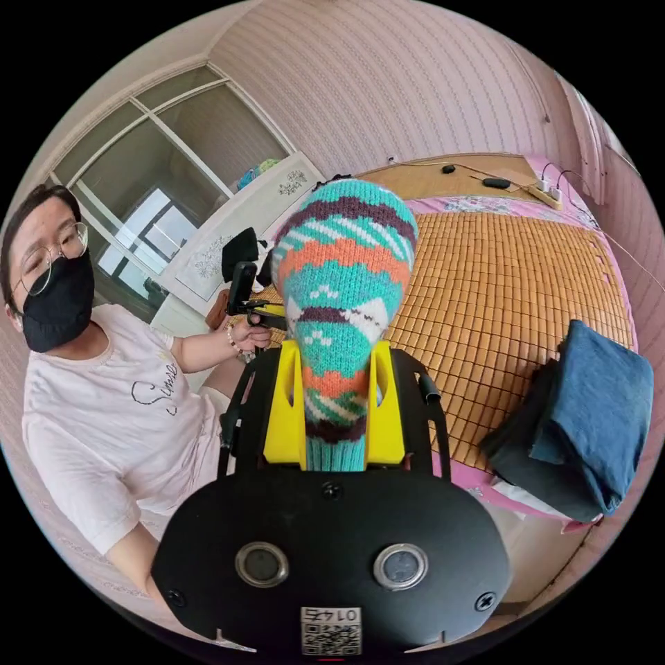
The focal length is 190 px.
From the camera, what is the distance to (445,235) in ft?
1.81

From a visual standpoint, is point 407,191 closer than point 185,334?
Yes

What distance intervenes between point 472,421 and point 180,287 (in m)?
1.79

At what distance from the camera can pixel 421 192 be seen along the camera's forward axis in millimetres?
761

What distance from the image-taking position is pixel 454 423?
0.32 metres

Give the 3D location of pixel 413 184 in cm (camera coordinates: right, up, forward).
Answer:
(45.3, 87.2, 83.0)

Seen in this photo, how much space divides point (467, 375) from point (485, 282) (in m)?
0.27

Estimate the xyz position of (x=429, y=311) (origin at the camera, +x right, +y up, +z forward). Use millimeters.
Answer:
(248, 73, 464)

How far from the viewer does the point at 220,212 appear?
3.859ft

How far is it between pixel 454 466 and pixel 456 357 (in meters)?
0.23

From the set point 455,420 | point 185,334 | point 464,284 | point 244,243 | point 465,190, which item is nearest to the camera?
point 455,420

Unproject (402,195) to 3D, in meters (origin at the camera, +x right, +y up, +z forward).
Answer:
(0.367, 0.761, 0.822)

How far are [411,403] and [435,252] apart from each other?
2.081ft

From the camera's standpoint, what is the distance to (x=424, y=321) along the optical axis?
18.03 inches

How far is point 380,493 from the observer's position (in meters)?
0.04

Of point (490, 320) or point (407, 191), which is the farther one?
point (407, 191)

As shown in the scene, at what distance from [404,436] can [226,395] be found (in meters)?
0.73

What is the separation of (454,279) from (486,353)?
0.767ft

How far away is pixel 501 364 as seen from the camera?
0.31m

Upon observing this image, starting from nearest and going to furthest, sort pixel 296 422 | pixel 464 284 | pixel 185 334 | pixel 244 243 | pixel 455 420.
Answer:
1. pixel 296 422
2. pixel 455 420
3. pixel 464 284
4. pixel 244 243
5. pixel 185 334

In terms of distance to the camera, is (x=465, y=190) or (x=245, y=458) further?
(x=465, y=190)

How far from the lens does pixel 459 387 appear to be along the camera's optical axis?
1.128 ft

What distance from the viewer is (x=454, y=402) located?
336mm
